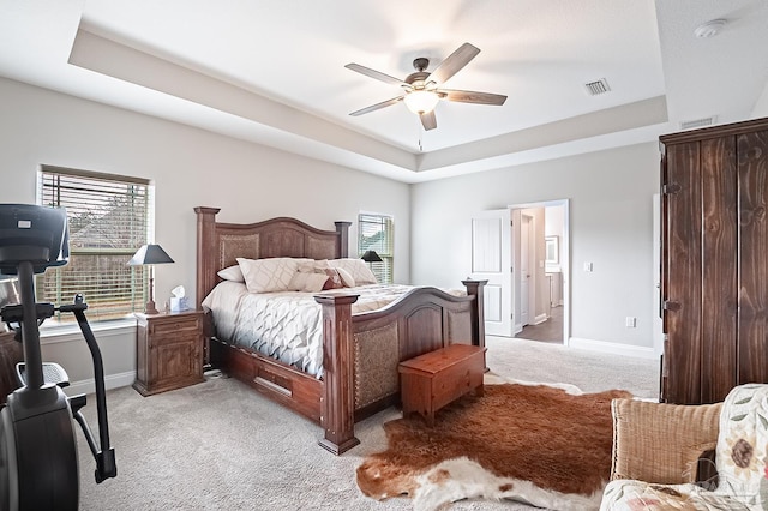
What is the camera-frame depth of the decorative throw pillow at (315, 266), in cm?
444.9
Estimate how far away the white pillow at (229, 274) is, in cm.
407.0
